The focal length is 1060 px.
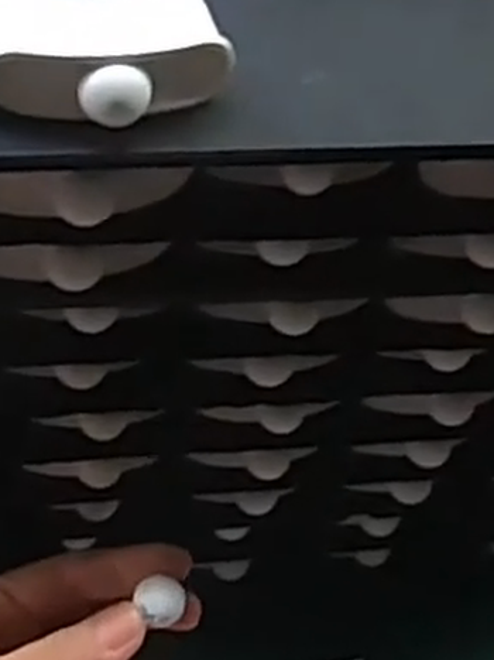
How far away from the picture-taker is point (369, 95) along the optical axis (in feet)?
0.89

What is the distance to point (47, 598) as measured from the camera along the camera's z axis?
0.35 m

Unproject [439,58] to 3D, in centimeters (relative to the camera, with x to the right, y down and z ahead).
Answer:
(5.1, -7.2, 28.6)

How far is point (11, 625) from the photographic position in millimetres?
344

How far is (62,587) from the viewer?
13.83 inches

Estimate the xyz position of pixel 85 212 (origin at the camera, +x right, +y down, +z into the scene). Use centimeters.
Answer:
(-4.0, -2.9, 26.0)

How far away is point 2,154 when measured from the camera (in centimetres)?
24.8

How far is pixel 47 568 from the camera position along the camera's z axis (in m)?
0.36

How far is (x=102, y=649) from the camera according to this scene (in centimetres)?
32.4

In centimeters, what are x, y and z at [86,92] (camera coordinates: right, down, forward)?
(-3.6, -5.3, 23.9)

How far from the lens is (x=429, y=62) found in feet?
0.93

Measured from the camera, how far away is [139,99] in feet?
0.80

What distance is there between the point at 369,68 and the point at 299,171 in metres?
0.03
